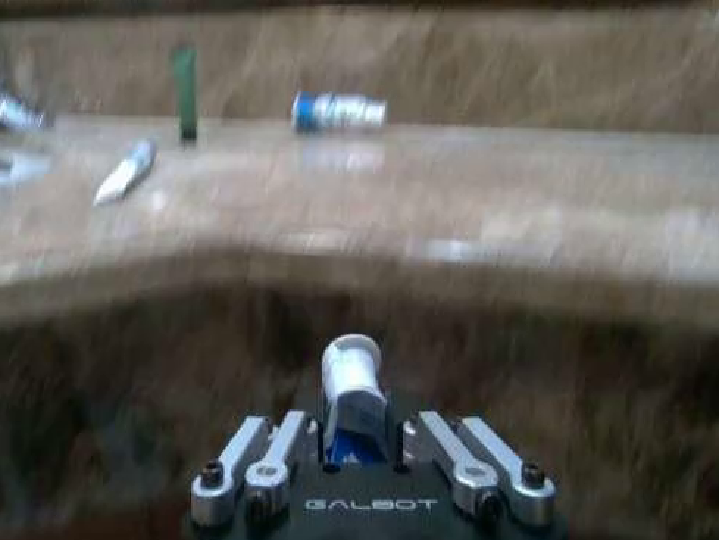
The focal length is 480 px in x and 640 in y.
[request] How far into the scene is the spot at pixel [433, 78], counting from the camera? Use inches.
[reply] 27.6 inches
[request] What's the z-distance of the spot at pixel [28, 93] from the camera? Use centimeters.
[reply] 82.6 centimeters
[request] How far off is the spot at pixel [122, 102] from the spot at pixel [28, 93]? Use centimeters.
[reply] 19.5 centimeters
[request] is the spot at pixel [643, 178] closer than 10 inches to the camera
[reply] no
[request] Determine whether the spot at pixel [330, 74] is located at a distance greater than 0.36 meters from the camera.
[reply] yes
